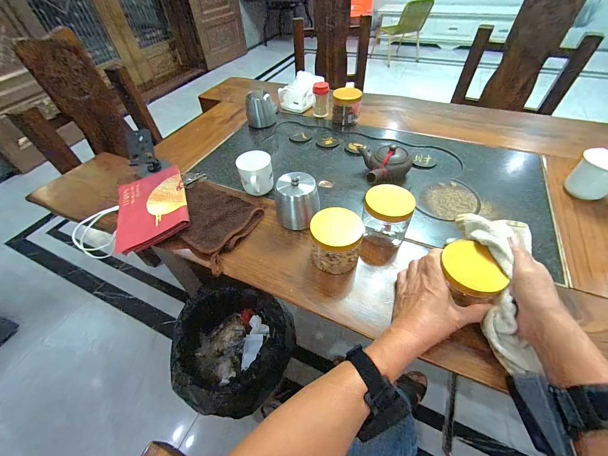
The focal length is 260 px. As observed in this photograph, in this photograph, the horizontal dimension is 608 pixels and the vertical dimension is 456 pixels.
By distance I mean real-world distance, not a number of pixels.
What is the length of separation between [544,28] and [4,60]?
9.884 ft

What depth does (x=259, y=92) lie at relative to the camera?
2.534 ft

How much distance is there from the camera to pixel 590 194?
1.684 ft

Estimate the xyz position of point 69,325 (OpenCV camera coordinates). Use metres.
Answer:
(-0.979, 0.407, 1.088)

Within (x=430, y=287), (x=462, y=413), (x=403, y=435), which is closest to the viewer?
(x=430, y=287)

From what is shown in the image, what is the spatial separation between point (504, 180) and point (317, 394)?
598 millimetres

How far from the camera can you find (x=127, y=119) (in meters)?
1.09

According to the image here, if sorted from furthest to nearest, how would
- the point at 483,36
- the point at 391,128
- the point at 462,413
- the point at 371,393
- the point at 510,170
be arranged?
the point at 483,36, the point at 462,413, the point at 391,128, the point at 510,170, the point at 371,393

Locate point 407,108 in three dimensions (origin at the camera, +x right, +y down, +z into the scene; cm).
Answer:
(32.5, -37.7, 81.9)

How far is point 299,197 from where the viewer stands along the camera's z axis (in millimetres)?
484

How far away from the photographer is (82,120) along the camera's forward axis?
92.8cm

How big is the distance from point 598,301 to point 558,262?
0.07 m

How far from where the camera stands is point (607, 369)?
0.26m

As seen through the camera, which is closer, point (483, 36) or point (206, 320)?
point (206, 320)

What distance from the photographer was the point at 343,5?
1.29 m

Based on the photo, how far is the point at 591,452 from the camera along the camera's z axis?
24.0 cm

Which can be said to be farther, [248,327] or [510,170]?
[248,327]

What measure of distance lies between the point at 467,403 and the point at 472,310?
77.6cm

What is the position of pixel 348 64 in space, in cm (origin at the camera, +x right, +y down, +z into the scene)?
(24.9, -92.7, 147.8)

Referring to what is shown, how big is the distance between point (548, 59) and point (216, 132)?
4.262ft

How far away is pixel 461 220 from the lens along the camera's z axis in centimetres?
42.2

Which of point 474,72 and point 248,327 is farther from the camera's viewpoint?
point 474,72

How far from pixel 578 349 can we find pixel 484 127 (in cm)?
67.2
